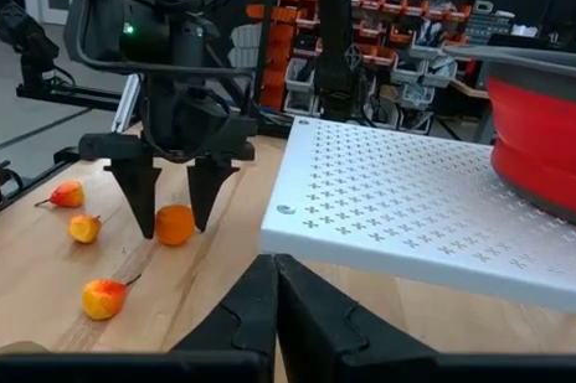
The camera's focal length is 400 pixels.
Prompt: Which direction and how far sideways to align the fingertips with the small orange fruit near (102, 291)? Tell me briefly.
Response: Estimate: 110 millimetres to the left.

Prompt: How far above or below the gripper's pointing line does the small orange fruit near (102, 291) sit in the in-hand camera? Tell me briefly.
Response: Looks like 115 millimetres down.

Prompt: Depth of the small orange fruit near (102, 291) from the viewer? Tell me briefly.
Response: Estimated at 304 millimetres.

